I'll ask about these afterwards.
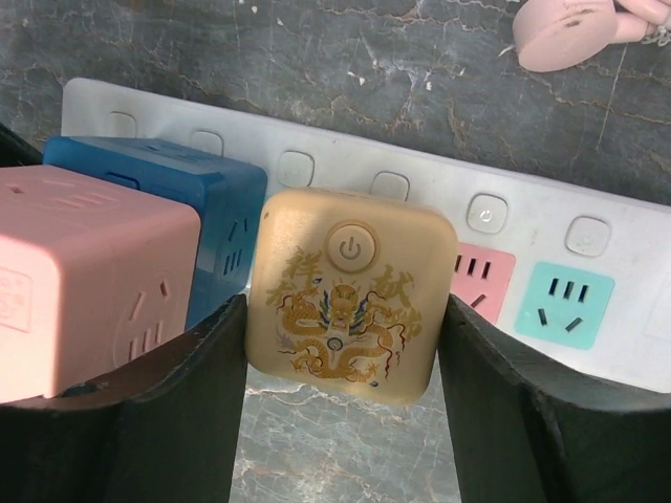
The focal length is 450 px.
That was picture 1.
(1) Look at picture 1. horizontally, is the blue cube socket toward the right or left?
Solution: left
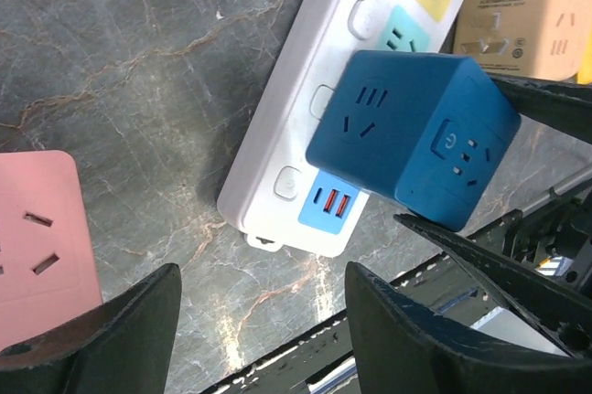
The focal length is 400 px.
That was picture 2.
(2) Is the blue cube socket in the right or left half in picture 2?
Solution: right
